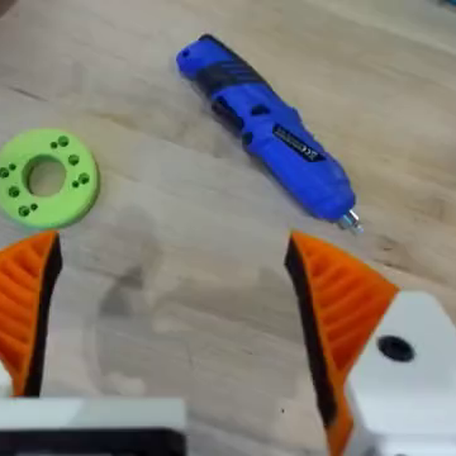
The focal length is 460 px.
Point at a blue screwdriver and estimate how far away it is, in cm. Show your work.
Position in the image: (257, 115)
Edge pixels: (188, 46), (358, 216)
Apparent size = √((358 − 188)² + (216 − 46)²) = 240 px
Real size ≈ 22.4 cm
Distance from the camera = focal length × real size ÷ apparent size = 460 × 22.4 ÷ 240 = 42.9 cm
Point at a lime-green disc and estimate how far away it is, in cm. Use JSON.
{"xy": [43, 213], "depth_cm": 40.2}
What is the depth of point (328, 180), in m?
0.393
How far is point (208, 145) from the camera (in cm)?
43.8
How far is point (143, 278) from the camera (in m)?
0.420
